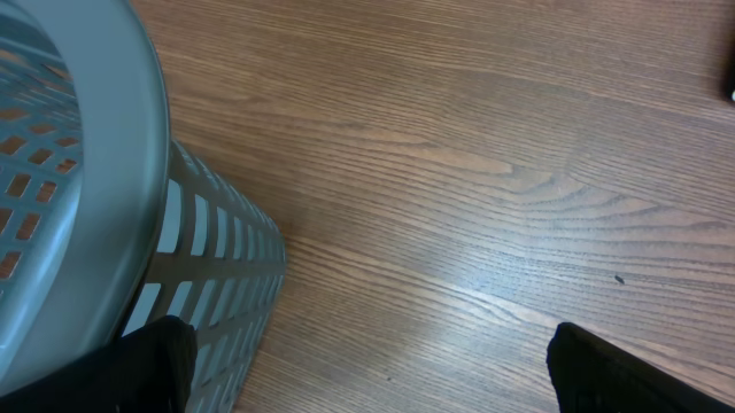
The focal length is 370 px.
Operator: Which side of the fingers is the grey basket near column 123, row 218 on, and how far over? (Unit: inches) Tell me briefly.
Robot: It's 2.0 in left.
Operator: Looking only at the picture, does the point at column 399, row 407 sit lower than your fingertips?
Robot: Yes.
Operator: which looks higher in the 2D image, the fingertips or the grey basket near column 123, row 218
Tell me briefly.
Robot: The grey basket near column 123, row 218 is higher in the 2D image.
